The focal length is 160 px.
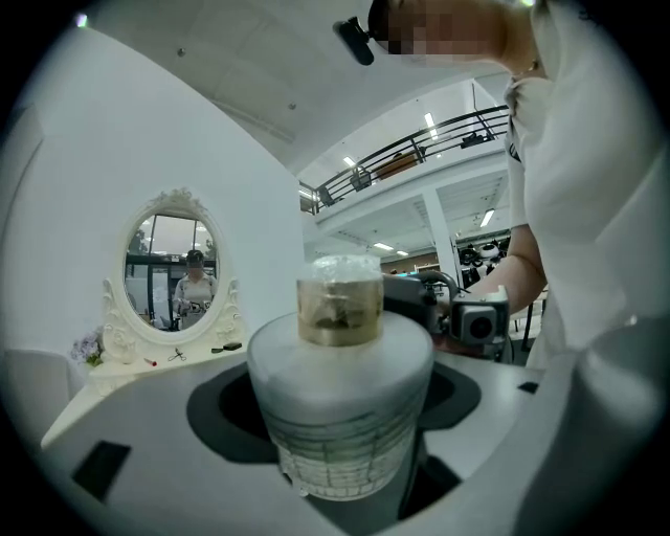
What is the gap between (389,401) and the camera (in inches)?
1.95

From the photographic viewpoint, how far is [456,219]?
322.9 cm

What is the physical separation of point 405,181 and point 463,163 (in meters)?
0.97

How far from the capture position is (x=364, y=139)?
3637mm

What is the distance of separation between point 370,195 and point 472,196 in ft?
6.61

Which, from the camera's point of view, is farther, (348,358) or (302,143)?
(302,143)

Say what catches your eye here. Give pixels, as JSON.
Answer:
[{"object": "oval mirror", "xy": [168, 268]}]

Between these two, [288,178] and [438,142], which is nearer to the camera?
[288,178]

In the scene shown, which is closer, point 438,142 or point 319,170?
point 438,142

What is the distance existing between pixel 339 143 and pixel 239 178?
4.26 metres

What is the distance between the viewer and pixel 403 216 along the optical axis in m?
3.09

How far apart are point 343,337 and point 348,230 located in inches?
147.05

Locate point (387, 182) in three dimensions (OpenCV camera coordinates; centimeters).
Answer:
(90.2, -146.5, 246.4)

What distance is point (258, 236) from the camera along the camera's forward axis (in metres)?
0.86

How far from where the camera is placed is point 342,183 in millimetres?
3462

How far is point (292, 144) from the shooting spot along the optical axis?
3.65 m

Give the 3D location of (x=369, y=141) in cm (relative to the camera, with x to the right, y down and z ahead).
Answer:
(93.2, -351.3, 368.1)

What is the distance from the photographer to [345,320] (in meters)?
0.07
